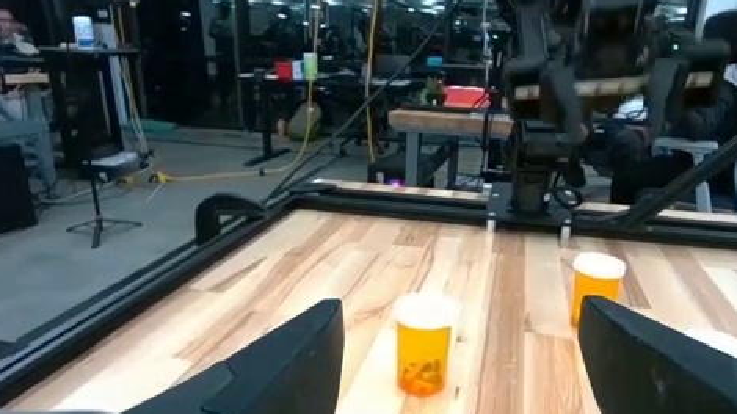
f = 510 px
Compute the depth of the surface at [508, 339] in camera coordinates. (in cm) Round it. 45 centimetres.
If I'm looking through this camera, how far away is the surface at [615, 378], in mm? 84 millimetres.
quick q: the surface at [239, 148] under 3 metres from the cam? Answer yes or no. No.
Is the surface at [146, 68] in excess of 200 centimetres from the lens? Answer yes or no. Yes.
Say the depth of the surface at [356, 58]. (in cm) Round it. 411 centimetres.
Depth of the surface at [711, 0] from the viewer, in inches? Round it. 130 inches.
